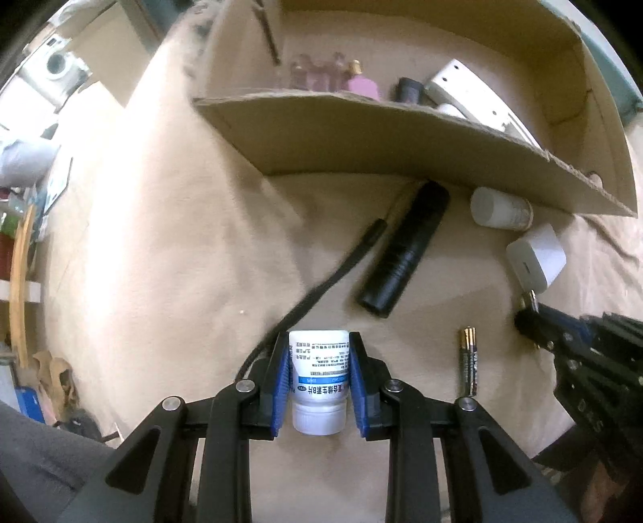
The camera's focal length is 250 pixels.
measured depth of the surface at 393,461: 4.9cm
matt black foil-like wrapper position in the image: matt black foil-like wrapper not visible
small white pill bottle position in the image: 319,380
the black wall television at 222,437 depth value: black wall television not visible
